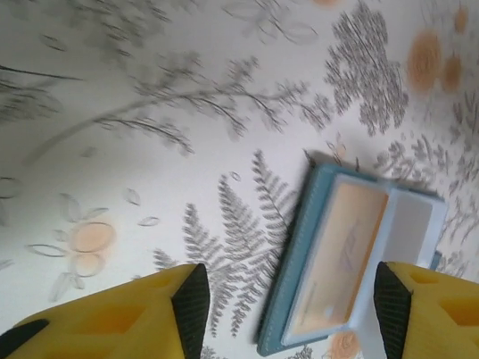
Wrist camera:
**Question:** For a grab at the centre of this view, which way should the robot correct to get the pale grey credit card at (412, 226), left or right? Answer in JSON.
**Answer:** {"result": "right"}

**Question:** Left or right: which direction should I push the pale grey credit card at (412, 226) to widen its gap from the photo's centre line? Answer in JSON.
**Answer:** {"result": "right"}

